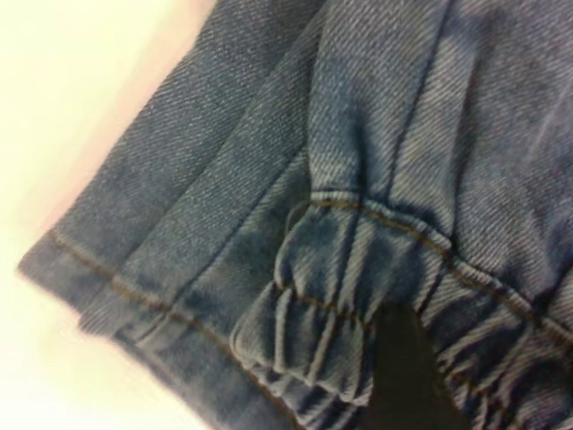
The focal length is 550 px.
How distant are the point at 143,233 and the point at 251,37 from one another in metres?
0.06

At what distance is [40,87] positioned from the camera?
157 millimetres

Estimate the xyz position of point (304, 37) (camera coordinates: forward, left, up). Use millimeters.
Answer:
(151, -3, 50)

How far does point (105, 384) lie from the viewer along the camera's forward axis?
0.18 meters

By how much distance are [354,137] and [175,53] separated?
56 millimetres

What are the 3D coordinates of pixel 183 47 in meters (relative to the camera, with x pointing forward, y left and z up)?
(0.154, 0.030, 0.049)

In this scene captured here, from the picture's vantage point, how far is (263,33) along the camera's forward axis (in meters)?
0.15

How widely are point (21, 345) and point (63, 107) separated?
7.7 centimetres

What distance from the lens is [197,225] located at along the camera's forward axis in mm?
157

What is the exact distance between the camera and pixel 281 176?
15.5cm

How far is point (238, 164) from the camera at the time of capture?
155mm

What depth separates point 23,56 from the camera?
155 mm

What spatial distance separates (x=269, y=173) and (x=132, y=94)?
0.149 ft

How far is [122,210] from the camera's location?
0.16m

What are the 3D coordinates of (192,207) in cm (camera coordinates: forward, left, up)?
(15.7, 2.9, 0.4)

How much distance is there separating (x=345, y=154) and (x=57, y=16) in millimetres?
88

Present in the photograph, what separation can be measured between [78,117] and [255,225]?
59 millimetres

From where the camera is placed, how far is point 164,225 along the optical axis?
158 mm
